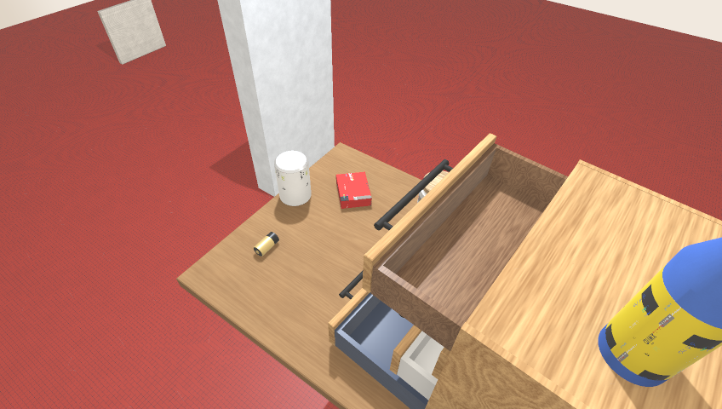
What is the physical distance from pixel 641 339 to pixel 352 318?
43.2 cm

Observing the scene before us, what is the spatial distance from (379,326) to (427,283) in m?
0.253

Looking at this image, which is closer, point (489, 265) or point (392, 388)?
point (489, 265)

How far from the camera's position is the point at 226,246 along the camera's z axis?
84.7 centimetres

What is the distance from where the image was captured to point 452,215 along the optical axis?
0.583 m

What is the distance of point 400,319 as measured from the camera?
2.399ft

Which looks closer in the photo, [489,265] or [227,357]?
[489,265]

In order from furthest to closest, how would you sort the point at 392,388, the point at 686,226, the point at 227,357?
the point at 227,357, the point at 392,388, the point at 686,226

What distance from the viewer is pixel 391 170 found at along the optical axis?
1025mm

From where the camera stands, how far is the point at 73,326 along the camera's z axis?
5.587ft

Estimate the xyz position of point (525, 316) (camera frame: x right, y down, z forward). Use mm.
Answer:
(159, 108, 389)

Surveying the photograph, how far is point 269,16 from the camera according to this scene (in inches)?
64.75

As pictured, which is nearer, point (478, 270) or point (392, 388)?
point (478, 270)

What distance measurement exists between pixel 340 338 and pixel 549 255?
365mm

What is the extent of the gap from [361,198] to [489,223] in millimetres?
391

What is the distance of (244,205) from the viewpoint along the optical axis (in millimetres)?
2206

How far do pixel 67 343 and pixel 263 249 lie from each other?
1391 mm

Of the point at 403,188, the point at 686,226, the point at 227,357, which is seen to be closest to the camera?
the point at 686,226

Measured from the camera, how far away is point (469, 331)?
1.234ft

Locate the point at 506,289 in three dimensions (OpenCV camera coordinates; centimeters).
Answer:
(14.8, 8.6, 41.0)

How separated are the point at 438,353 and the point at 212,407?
123.7 centimetres

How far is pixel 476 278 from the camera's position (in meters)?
0.510

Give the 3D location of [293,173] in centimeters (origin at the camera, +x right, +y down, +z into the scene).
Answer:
(-14.3, -6.6, 85.4)
